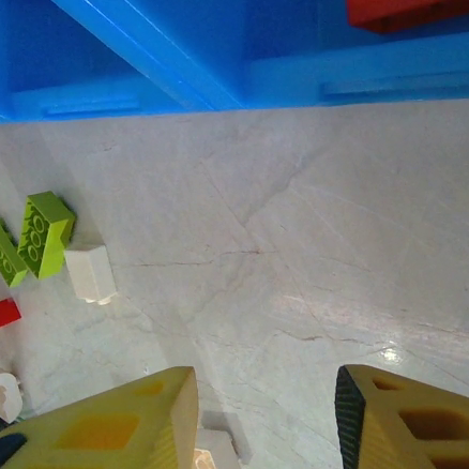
Operator question: is the red lego located at (386, 1) to the gripper's left in this view? Answer: Nope.
how far till the fingertips are even with the red lego located at (386, 1)
Use cm. Answer: 7.5 cm.
